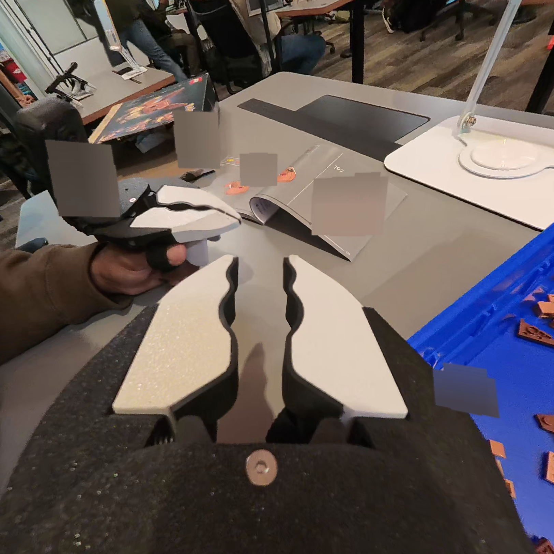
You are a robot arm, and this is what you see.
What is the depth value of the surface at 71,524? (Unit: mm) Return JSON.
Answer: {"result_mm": 41}
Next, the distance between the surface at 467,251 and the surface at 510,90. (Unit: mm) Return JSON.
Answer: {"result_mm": 2587}
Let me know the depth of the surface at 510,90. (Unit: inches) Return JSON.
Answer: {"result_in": 79.3}
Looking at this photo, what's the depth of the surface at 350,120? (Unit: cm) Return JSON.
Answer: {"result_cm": 50.1}
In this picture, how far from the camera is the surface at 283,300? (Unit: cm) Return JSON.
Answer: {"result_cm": 28.8}
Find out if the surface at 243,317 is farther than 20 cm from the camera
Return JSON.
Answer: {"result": true}
